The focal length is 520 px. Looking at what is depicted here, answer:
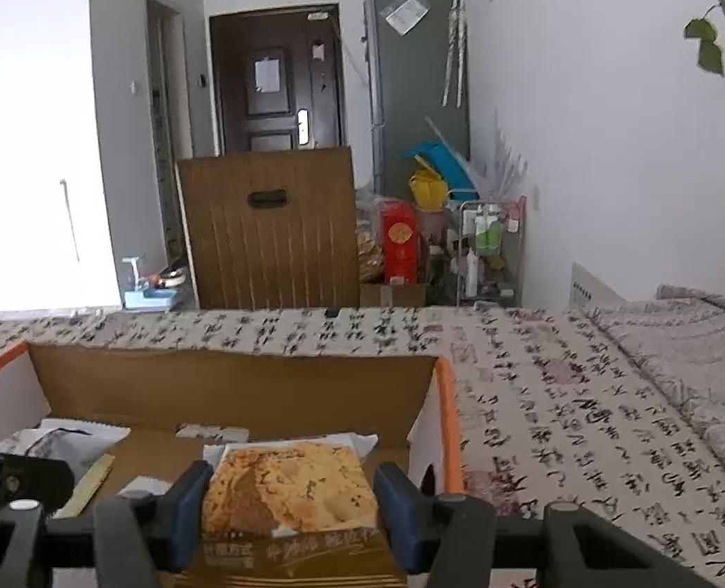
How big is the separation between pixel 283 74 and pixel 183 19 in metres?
1.08

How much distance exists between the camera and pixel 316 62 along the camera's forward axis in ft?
14.34

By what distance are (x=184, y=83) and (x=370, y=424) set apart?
4.10 m

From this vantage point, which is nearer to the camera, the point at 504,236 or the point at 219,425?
the point at 219,425

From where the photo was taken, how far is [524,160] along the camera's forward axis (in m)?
1.90

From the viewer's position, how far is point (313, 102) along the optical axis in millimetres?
4495

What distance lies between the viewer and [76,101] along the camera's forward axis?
91.70 inches

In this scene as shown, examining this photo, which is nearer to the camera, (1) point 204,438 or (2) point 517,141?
(1) point 204,438

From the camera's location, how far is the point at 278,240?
113.5 cm

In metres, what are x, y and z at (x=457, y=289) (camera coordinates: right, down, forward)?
(0.381, -0.020, 2.051)

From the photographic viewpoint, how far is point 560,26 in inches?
54.15

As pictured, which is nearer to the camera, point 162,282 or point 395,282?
point 395,282

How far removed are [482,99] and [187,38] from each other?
8.649ft

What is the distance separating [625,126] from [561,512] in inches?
48.97

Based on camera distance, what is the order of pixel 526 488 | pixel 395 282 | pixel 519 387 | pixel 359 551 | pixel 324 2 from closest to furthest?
pixel 359 551
pixel 526 488
pixel 519 387
pixel 395 282
pixel 324 2

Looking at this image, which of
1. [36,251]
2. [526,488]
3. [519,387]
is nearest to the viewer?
[526,488]

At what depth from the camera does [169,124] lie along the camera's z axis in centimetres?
360.3

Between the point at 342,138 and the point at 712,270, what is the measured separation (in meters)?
4.11

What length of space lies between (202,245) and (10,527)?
1070 millimetres

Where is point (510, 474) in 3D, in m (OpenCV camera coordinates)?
(0.099, 0.114, 0.314)

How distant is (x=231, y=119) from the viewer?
4.50 m

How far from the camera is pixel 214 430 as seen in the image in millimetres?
359

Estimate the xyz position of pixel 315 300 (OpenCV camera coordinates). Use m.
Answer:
(-0.108, 0.016, 1.180)
